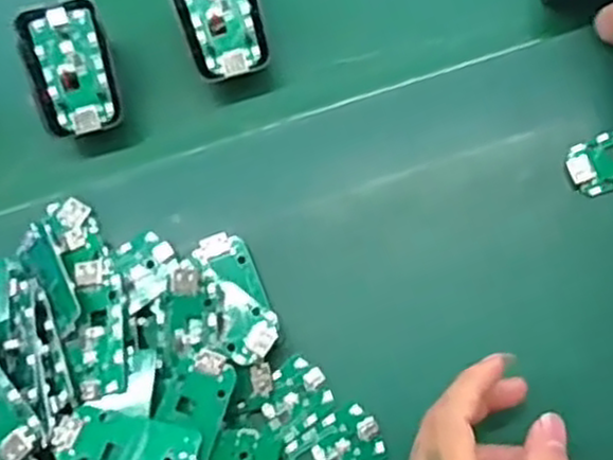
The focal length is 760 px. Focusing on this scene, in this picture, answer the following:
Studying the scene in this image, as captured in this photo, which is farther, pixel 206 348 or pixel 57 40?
pixel 57 40

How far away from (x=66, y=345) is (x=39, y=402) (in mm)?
28

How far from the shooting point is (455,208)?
394 mm

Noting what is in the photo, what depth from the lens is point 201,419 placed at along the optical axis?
1.180 ft

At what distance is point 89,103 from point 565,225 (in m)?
0.258

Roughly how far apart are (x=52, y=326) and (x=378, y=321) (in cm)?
15.5

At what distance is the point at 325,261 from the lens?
1.293ft

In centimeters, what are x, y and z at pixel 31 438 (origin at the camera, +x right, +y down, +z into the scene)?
(-12.3, 9.4, 36.1)

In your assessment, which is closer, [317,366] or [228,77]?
[317,366]

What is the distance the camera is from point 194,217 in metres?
0.404

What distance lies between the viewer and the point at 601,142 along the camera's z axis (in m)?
0.390

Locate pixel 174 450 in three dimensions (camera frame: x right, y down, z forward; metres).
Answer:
(-0.059, 0.100, 0.352)

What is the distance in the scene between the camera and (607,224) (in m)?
0.378

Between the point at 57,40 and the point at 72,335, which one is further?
the point at 57,40

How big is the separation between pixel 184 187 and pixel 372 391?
0.476 ft

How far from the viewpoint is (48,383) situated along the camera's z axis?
369 millimetres

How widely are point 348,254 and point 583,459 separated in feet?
0.507

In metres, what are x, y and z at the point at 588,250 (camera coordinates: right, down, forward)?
(0.144, 0.011, 0.376)

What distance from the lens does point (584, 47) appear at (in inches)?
16.21

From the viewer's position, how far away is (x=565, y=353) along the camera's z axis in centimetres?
36.7
